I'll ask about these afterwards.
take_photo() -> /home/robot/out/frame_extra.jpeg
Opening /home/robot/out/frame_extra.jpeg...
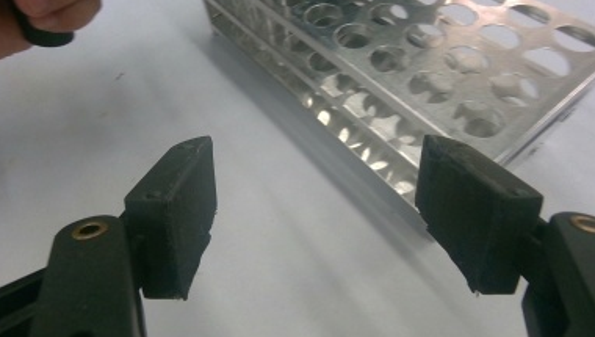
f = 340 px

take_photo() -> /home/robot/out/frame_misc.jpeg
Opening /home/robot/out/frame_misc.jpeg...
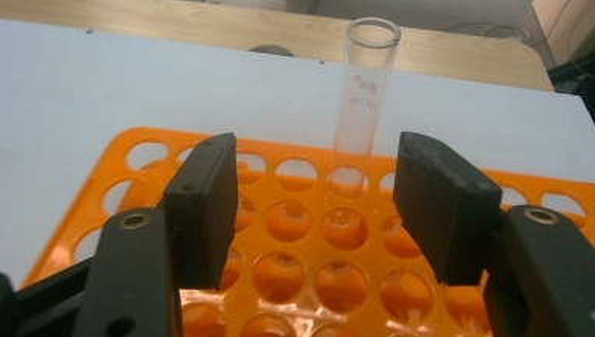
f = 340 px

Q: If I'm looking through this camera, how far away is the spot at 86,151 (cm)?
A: about 21.2 centimetres
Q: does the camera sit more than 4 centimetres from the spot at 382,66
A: yes
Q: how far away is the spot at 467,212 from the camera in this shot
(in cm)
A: about 7.6 centimetres
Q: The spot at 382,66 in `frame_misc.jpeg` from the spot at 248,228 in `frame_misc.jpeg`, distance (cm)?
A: about 7.7 centimetres
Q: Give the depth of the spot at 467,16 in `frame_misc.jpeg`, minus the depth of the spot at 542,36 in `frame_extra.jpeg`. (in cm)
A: 146.2 centimetres
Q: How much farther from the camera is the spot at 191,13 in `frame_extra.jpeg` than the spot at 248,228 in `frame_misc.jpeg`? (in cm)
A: 17.6 centimetres
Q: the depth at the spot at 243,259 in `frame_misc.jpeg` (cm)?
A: about 12.5 centimetres
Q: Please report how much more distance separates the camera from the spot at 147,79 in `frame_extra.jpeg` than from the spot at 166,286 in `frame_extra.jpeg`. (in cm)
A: about 19.2 centimetres
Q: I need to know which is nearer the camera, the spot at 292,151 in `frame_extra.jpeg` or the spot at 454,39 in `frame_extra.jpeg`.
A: the spot at 454,39 in `frame_extra.jpeg`
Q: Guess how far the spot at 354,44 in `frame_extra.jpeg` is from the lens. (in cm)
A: about 16.2 centimetres
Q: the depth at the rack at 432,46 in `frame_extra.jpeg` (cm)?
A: about 15.6 centimetres
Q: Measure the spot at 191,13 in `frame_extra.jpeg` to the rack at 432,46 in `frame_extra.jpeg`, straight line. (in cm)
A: about 23.9 centimetres
